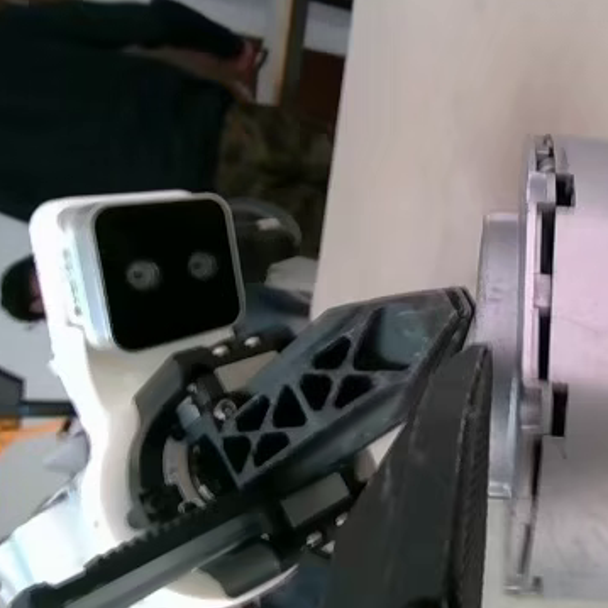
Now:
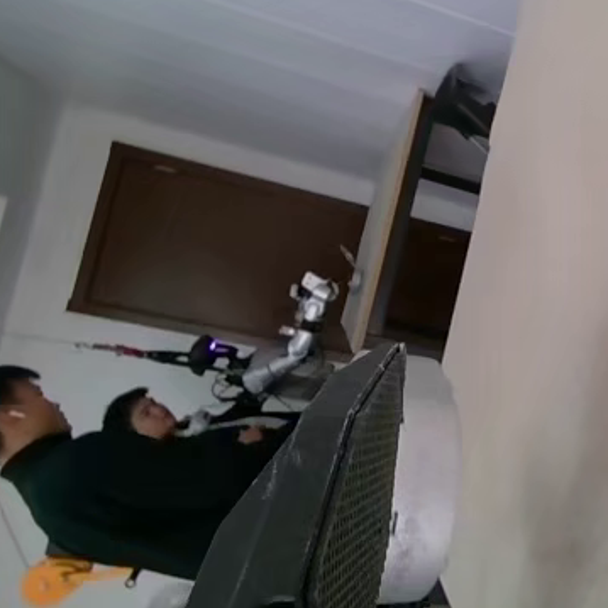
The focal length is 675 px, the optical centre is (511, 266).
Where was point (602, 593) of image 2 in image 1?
hidden
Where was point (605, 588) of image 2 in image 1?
hidden
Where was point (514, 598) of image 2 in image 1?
hidden
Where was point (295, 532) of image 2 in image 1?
on the gripper
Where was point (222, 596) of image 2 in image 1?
on the gripper
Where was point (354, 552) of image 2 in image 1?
on the gripper
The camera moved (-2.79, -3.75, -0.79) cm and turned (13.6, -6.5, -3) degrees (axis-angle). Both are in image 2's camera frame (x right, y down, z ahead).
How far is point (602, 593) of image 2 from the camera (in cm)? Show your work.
Same point in image 1: hidden, so can't triangulate
Estimated depth ≈ 27.0 cm
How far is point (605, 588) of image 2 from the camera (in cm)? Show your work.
Same point in image 1: hidden, so can't triangulate
Estimated depth ≈ 26.8 cm
